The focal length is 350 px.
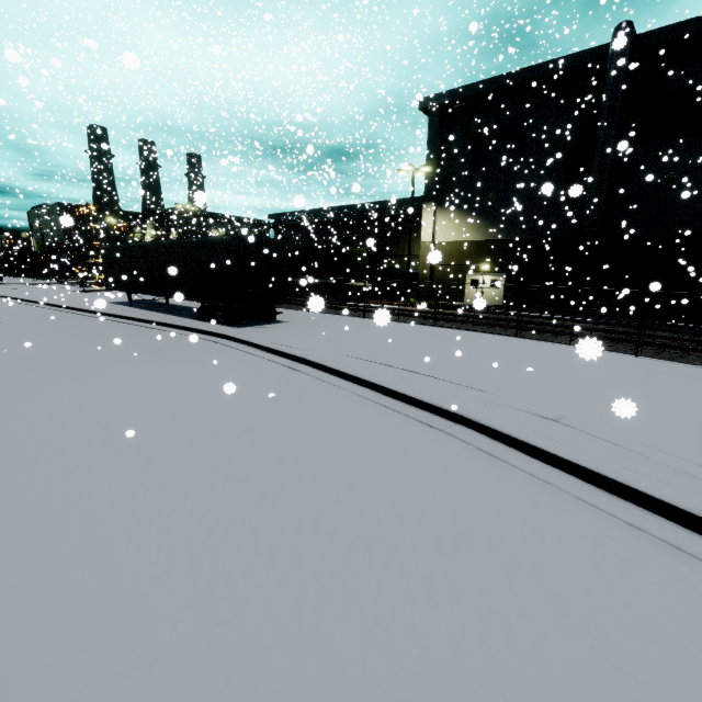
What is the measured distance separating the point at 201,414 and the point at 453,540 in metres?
4.90

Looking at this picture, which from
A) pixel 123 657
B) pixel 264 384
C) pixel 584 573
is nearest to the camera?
pixel 123 657

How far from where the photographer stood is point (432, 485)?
445 centimetres

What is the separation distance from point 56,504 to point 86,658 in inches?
86.8

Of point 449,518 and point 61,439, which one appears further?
point 61,439

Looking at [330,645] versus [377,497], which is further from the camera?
[377,497]

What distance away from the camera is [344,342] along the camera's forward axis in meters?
11.9

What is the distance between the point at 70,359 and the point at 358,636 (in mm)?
11407

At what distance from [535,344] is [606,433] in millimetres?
8400

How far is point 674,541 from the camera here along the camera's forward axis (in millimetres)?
3482

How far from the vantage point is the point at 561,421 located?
18.9 feet

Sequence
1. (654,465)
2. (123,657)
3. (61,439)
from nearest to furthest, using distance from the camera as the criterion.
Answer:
1. (123,657)
2. (654,465)
3. (61,439)

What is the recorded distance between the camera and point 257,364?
9.97 metres

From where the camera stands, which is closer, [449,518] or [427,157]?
[449,518]

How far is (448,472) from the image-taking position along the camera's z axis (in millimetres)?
4746

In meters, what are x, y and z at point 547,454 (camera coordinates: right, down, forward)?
(2.76, 1.45, 4.91)

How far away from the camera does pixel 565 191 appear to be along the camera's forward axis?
23156 millimetres

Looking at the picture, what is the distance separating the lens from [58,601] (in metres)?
2.81

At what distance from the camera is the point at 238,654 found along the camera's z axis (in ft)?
8.04

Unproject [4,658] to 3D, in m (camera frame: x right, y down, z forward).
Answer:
(-2.36, 2.10, 2.40)

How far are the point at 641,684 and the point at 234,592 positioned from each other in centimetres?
296

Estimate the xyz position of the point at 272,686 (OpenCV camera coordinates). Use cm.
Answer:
(-51, 216, 227)

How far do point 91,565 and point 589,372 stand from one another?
1016cm
